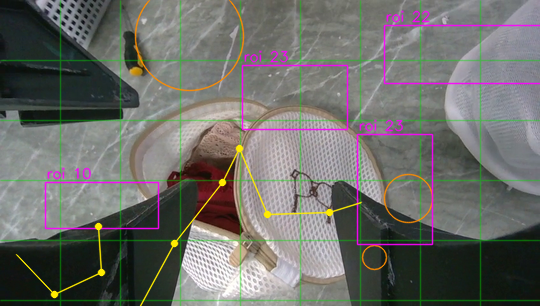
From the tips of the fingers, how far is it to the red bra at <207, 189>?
My estimate: 0.087m.

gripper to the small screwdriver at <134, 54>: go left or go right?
My answer: left.

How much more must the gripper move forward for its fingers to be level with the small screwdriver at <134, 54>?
Approx. 0.296m.

